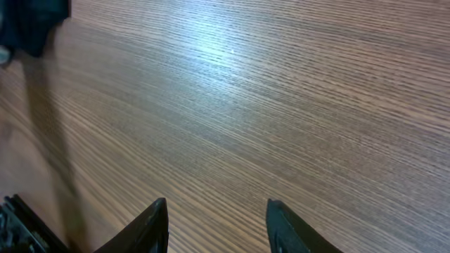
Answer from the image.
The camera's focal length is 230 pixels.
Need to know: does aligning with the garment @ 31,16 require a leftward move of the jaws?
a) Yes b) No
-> a) Yes
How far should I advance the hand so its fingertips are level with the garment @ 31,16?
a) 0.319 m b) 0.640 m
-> a) 0.319 m
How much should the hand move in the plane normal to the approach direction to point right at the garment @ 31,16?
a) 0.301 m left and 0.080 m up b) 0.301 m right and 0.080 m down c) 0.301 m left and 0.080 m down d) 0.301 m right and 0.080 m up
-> a) 0.301 m left and 0.080 m up
